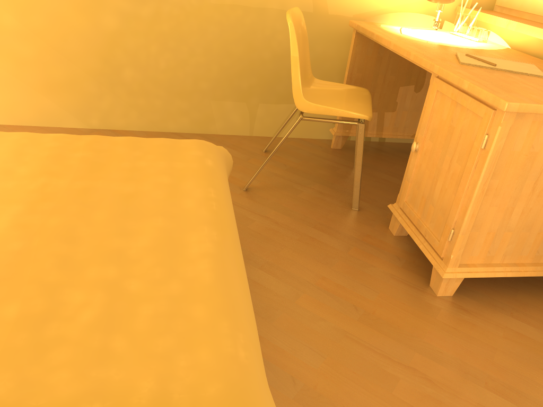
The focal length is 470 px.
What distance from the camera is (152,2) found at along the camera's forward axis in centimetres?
238

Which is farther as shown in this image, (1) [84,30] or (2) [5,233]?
(1) [84,30]

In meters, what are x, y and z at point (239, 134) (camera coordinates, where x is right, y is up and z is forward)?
(-0.19, 0.42, 2.82)

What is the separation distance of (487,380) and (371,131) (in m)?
1.70

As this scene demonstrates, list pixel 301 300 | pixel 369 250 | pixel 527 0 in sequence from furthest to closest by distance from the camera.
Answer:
pixel 527 0 > pixel 369 250 > pixel 301 300

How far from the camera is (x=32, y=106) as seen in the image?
2533mm

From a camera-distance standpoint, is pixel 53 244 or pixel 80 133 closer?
pixel 53 244

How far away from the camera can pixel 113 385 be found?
0.70 meters

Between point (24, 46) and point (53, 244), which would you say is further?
point (24, 46)

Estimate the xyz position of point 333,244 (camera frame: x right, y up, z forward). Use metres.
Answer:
(0.25, -0.16, 1.90)

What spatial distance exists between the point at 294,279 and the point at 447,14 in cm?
192

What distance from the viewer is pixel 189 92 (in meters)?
2.64

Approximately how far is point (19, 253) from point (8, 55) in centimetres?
187

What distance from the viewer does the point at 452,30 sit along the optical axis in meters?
2.50

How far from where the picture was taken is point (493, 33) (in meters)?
2.43

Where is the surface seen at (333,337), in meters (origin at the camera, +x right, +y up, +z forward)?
(0.19, -0.41, 1.44)

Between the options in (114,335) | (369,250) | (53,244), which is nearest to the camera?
(114,335)

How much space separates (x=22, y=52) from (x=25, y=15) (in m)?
0.18

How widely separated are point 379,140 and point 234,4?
48.3 inches

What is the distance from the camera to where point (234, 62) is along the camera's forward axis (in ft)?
8.55

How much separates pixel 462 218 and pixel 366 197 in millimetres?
775

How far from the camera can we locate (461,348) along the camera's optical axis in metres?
1.46

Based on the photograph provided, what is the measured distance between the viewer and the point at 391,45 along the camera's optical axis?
79.0 inches
